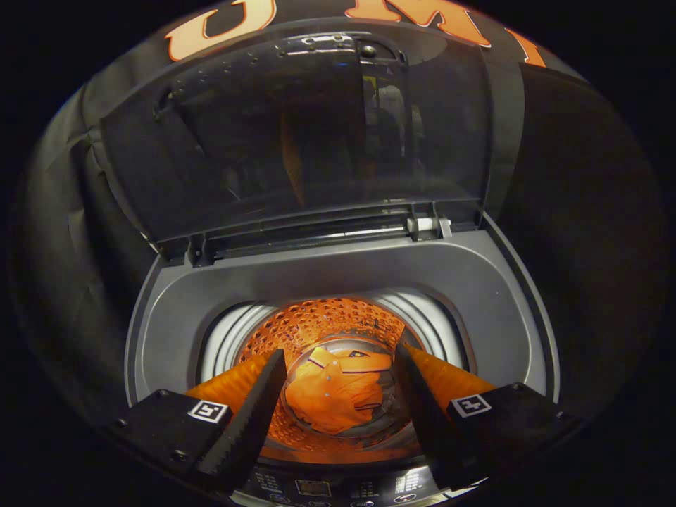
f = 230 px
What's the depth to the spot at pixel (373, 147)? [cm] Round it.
17 cm
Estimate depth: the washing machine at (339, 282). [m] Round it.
0.23 m
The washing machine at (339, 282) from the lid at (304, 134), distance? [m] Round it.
0.16 m
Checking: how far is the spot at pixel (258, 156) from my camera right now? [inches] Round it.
7 in
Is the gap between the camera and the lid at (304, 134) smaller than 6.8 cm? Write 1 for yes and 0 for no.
0
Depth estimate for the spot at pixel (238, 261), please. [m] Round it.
0.21 m
